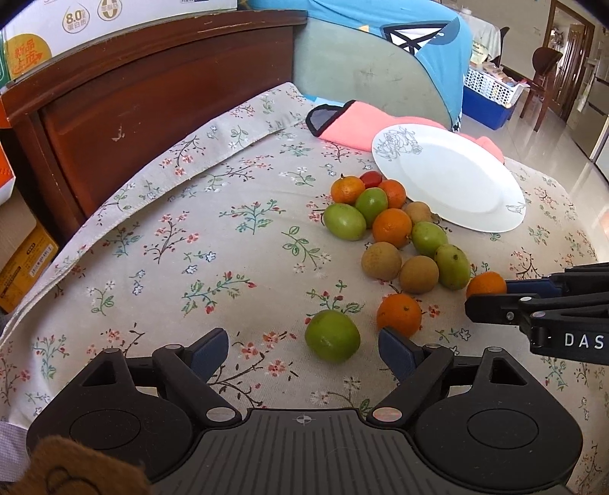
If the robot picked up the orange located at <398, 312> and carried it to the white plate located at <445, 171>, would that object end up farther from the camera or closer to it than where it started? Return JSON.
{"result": "farther"}
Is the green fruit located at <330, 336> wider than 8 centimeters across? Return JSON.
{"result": false}
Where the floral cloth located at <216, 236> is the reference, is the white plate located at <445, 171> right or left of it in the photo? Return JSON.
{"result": "right"}
